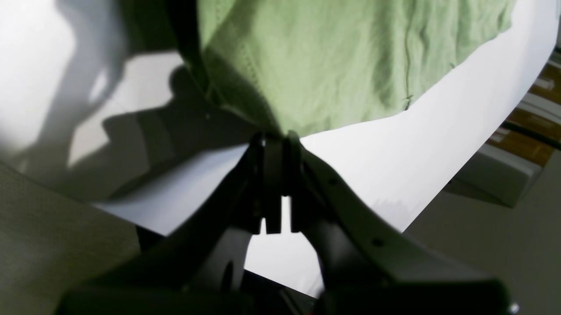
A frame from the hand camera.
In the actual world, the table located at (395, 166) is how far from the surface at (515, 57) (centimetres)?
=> 24.5 cm
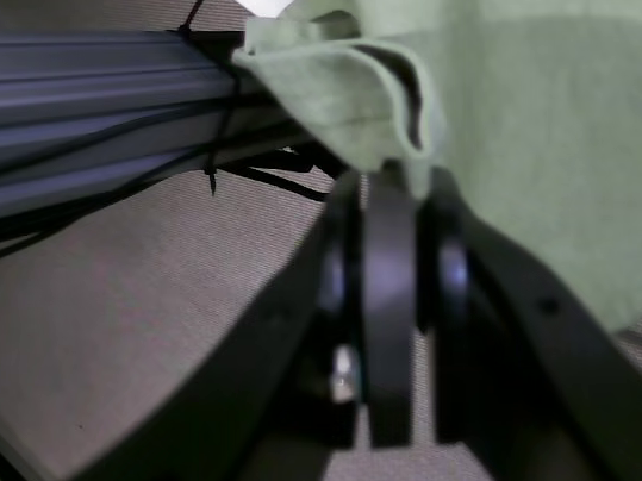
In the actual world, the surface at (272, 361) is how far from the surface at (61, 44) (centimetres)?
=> 28.8 cm
